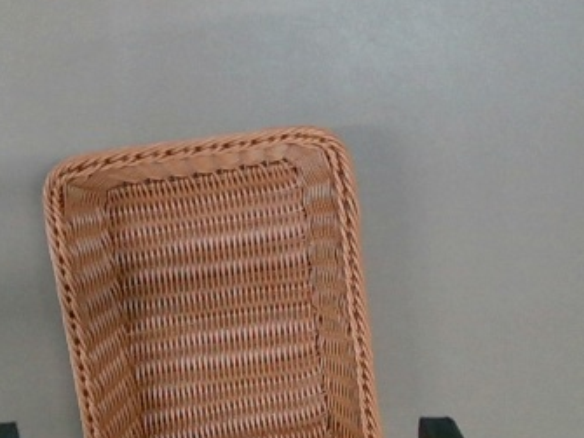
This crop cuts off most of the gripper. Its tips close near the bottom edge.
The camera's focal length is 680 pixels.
How far is the basket at column 210, row 269 laterally from where the fingertips are, in millimeters? Answer: 34 left
Determine the axial distance between the fingertips and the basket at column 210, row 269. Give it in millimeters. Answer: 423
